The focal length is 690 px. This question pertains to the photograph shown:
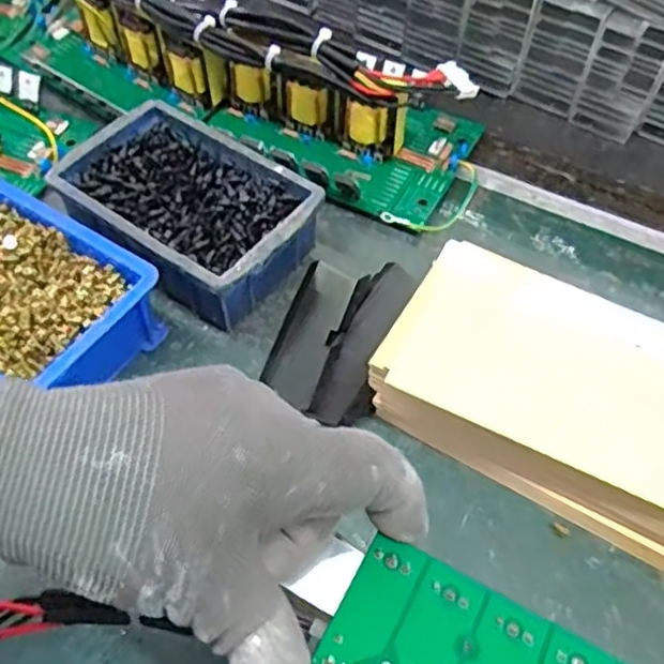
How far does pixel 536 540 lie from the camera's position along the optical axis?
0.34m

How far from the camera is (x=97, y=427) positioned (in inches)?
8.16

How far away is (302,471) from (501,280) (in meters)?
0.20

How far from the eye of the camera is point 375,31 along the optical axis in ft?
1.85

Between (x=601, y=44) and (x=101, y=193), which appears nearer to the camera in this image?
(x=101, y=193)

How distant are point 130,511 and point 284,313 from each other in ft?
0.76

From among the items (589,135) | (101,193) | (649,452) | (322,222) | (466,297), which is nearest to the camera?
(649,452)

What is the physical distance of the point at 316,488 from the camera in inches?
8.67

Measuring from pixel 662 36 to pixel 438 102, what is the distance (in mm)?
155

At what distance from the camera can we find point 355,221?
462 mm

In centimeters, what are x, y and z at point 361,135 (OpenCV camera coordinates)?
(2.0, -13.4, 47.2)

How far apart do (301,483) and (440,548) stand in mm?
150

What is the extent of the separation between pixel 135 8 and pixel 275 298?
24.2 centimetres

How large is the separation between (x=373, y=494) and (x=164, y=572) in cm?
7.3

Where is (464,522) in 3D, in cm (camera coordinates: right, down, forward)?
(6.7, 9.6, 34.9)

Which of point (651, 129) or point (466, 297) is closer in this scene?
point (466, 297)

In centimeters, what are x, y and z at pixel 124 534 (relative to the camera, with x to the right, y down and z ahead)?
(-5.9, 5.8, 19.7)

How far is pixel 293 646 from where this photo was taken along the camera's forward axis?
221mm

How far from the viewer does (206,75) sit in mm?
495

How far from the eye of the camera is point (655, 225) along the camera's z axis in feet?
1.54

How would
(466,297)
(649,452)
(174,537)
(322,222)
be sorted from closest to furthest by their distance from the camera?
(174,537)
(649,452)
(466,297)
(322,222)

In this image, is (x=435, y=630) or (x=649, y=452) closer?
(x=435, y=630)

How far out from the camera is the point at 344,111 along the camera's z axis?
0.47 m
